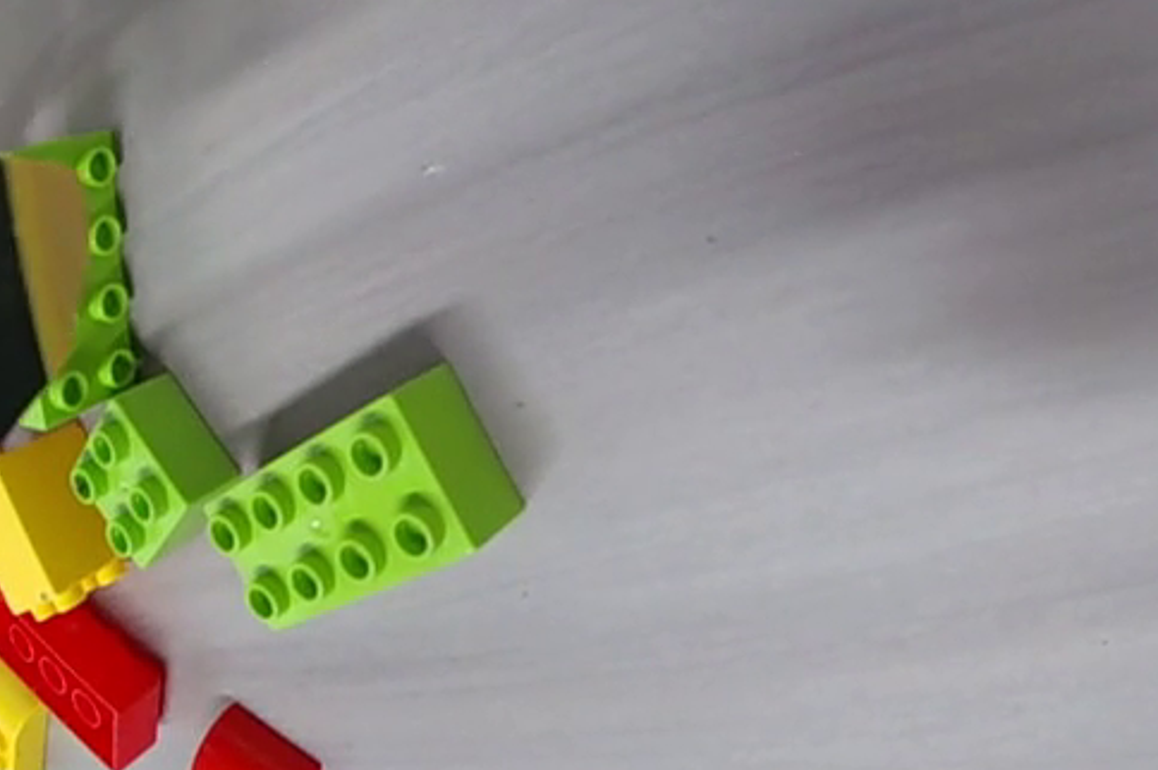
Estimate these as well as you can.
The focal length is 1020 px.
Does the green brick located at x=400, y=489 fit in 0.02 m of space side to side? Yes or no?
no
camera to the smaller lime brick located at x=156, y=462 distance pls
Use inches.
7.9
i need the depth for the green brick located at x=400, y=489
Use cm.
17.5
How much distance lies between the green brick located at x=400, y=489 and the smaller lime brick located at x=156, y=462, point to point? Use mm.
68
